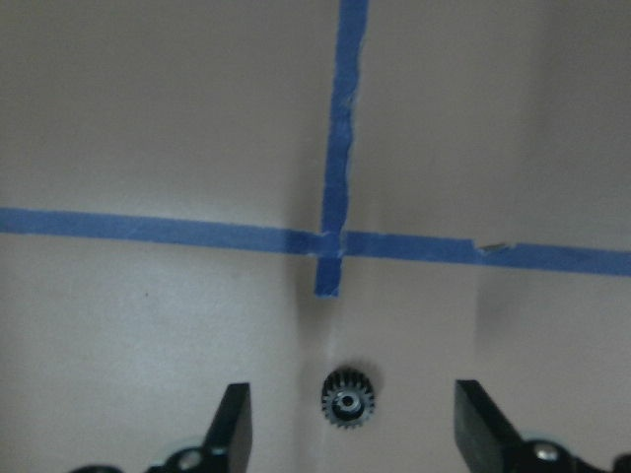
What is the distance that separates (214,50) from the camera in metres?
0.16

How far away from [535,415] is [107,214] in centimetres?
19.4

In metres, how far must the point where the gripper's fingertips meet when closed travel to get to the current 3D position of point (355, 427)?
0.04

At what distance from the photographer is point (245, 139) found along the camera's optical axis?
170 mm

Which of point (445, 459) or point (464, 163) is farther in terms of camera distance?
point (445, 459)

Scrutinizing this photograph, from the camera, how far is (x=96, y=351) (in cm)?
19.2

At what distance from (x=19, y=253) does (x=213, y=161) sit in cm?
8.8

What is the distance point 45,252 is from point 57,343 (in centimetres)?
3.9

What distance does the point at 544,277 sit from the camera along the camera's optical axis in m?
0.18

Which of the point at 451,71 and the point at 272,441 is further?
the point at 272,441

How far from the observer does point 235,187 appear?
6.88 inches

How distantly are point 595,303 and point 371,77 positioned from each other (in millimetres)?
125

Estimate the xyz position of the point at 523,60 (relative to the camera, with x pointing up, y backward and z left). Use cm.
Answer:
(6.2, -16.2, -7.3)

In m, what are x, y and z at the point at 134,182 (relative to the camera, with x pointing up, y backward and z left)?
(0.021, -0.175, 0.070)

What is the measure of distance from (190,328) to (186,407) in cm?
3.7

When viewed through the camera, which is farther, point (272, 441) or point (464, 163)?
point (272, 441)

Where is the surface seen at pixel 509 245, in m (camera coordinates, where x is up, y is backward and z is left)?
(-0.004, -0.177, -0.074)

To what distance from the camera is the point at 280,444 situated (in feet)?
0.66

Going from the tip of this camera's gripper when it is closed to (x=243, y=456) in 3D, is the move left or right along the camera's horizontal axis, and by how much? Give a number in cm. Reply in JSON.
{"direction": "left", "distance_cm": 3.3}

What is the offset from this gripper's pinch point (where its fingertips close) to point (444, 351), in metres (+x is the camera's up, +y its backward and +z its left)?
(0.011, -0.028, -0.040)

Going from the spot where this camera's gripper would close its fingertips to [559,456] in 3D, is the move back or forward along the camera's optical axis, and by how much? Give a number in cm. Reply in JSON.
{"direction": "back", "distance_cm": 5.6}

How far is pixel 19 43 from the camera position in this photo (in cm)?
16.5

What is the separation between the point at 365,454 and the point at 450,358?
0.189ft

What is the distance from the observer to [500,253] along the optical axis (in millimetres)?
178

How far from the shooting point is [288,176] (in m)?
0.17
